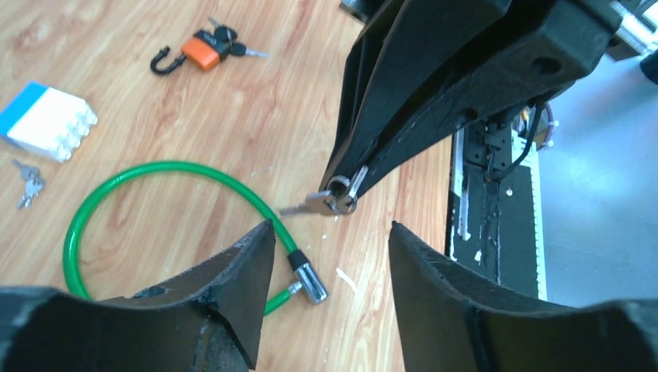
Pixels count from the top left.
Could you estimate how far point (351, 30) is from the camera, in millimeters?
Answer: Around 519mm.
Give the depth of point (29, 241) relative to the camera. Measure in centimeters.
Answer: Depth: 32.0cm.
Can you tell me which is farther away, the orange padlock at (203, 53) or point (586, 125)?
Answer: Point (586, 125) is farther.
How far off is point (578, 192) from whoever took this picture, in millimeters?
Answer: Approximately 484mm.
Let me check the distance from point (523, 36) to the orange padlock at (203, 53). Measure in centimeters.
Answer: approx 41.8cm
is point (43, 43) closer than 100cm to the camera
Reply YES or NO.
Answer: YES
